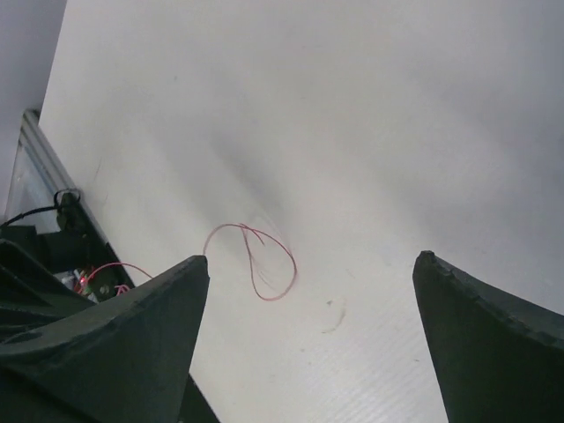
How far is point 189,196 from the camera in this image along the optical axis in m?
0.441

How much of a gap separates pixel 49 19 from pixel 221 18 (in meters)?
0.424

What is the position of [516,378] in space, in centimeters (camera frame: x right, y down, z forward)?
(4.7, 3.3, 7.1)

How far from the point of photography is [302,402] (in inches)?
14.47

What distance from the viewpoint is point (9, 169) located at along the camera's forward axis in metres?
0.791

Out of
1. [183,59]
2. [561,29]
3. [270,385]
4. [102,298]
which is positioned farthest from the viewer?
[102,298]

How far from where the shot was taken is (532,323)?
0.072 meters

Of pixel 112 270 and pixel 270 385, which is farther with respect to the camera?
pixel 112 270

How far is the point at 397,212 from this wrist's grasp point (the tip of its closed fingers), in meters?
0.157

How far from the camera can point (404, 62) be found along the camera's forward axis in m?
0.270

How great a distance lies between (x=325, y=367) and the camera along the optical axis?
345 mm

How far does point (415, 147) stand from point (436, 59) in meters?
0.062

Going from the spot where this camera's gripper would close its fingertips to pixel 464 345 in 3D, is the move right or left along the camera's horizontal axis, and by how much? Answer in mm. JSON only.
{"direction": "right", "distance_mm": 38}

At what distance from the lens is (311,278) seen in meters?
0.344

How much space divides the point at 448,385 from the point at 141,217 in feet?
1.533

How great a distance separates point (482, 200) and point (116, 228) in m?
0.485

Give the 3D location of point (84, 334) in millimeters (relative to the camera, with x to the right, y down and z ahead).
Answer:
(-38, 24, 76)

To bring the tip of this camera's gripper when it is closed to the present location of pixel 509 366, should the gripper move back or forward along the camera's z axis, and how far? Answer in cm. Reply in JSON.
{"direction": "back", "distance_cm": 7.6}

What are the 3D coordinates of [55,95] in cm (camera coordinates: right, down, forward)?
(-36.6, -18.8, 63.9)

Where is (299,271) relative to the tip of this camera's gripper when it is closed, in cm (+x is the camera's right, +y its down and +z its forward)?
(0.6, 3.9, 20.3)

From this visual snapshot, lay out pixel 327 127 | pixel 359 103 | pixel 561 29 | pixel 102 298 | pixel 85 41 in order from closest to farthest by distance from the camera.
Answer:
pixel 561 29 < pixel 359 103 < pixel 327 127 < pixel 85 41 < pixel 102 298

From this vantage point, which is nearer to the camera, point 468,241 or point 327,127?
point 468,241

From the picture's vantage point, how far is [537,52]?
0.219 m

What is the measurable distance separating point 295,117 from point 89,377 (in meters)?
0.290

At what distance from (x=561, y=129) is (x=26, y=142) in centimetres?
82.9

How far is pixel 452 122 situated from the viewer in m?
0.253

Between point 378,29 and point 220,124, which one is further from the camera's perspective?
point 220,124
